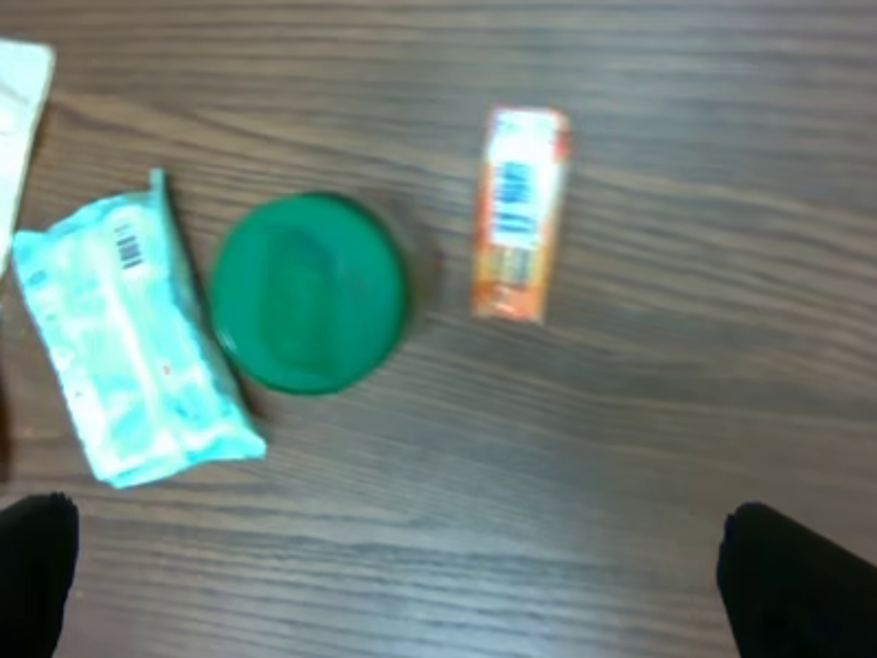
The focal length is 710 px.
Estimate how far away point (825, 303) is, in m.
0.277
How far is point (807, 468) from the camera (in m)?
0.284
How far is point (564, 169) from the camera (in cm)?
29.0
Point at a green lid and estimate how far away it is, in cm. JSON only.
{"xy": [312, 290], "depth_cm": 22.6}
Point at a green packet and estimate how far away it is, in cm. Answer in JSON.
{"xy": [161, 422], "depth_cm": 30.9}
